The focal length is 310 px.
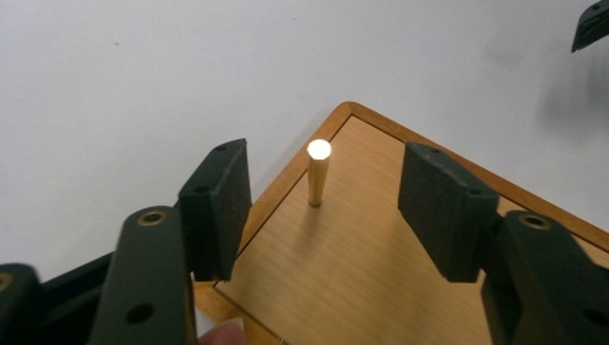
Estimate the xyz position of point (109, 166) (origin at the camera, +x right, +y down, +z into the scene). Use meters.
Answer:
(-0.099, -0.003, 0.158)

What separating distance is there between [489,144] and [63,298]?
20.5 cm

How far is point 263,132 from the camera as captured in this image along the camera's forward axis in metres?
0.176

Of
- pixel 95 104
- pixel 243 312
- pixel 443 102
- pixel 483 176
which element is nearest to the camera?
pixel 243 312

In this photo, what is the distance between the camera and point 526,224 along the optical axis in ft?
0.223

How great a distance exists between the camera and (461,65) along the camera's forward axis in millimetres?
221

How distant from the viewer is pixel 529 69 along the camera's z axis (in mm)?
225

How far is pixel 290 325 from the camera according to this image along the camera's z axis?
107 millimetres

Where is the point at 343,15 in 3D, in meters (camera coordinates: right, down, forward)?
(0.031, -0.123, 0.242)

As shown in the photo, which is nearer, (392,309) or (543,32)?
(392,309)

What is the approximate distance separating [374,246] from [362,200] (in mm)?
20

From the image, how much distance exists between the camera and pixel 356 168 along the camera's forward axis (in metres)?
0.142

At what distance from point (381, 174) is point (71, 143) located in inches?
6.32

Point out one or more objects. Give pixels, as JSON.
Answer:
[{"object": "thin wooden peg", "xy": [316, 173]}]

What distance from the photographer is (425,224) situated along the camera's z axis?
91mm

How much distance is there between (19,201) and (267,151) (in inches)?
4.68

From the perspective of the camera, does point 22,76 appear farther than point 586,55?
No

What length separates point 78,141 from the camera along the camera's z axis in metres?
0.164
